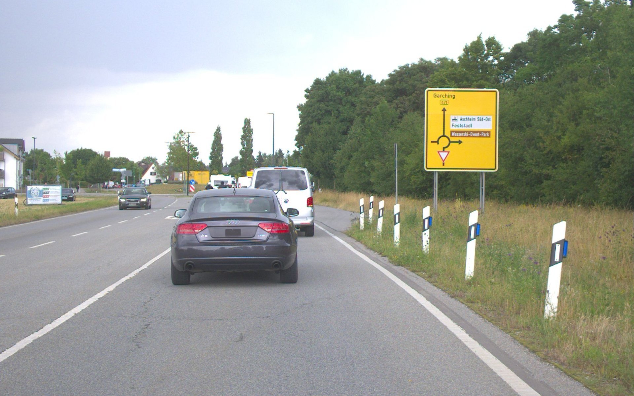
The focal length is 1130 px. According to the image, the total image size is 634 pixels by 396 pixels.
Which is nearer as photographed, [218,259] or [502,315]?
[502,315]

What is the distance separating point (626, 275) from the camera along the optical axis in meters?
17.6

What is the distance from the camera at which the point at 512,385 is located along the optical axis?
8.43 m

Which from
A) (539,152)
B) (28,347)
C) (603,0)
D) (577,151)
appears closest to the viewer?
(28,347)

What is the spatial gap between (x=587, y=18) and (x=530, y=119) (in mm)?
22839

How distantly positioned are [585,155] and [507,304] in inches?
1393

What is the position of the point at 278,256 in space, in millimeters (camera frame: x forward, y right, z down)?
(15448, -494, 850)

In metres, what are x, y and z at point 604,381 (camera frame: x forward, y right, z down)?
(8.63, 2.21, 1.42)

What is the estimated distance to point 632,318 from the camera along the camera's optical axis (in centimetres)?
1165

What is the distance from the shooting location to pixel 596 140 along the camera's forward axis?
1724 inches

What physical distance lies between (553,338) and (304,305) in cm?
386

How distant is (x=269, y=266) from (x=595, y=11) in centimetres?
6226

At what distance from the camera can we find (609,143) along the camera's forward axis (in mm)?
42758

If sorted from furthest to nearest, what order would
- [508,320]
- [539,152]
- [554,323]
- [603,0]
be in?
[603,0] > [539,152] > [508,320] > [554,323]

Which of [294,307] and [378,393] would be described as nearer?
[378,393]

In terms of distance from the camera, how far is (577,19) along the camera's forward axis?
77.3 metres

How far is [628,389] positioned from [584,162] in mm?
40705

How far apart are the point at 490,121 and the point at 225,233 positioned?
85.6ft

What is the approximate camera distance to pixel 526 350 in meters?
10.1

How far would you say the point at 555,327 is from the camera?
10949 millimetres

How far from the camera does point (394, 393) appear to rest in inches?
317

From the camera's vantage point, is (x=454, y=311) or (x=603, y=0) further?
(x=603, y=0)

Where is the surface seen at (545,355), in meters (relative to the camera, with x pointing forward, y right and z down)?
(9.77, 1.99, 1.38)
